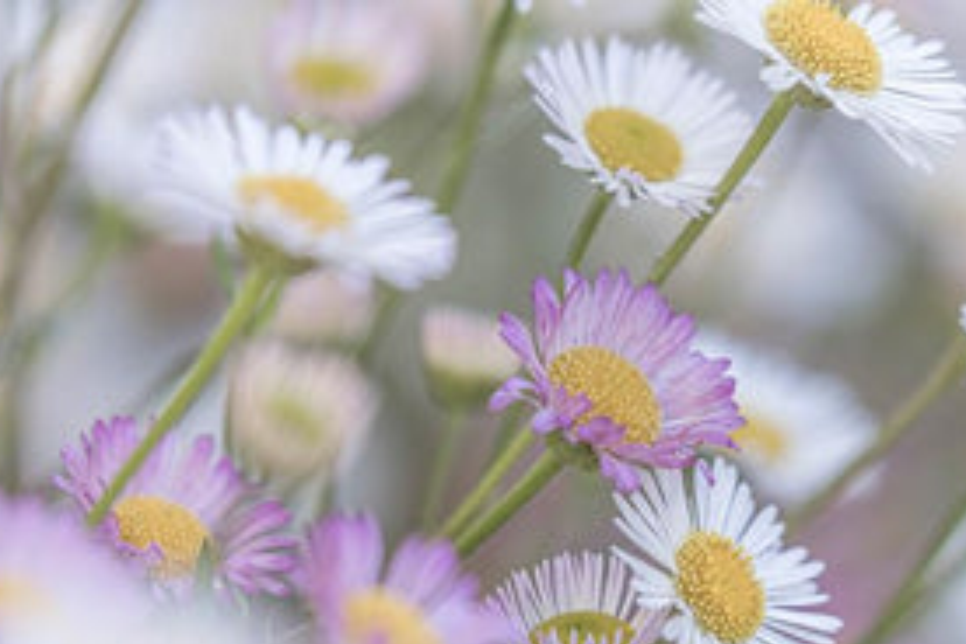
Tell me how long the white daisy at pixel (x=295, y=197) is, end to end. Use mm. No need to be exact.
That's around 23 millimetres.
Estimate depth: the white daisy at pixel (x=295, y=197). Use mm. No need to be exact.
258 millimetres, roughly.
Next: overall length of the pink-tinged daisy at pixel (x=617, y=376). Use mm. No need to be exact.
I make the pink-tinged daisy at pixel (x=617, y=376) about 19 millimetres.
distance camera the yellow flower center at pixel (x=610, y=390)
Use mm. No need to be exact.
That's 260 millimetres.
